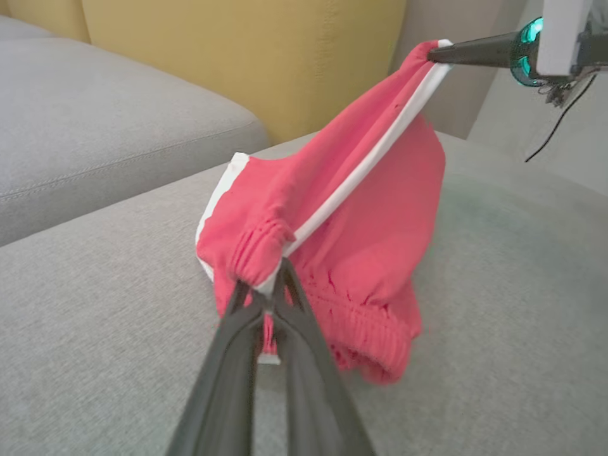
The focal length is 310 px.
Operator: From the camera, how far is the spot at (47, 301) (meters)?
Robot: 0.181 m
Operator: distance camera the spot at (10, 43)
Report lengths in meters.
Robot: 0.812 m
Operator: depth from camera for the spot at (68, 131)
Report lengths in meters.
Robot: 0.425 m
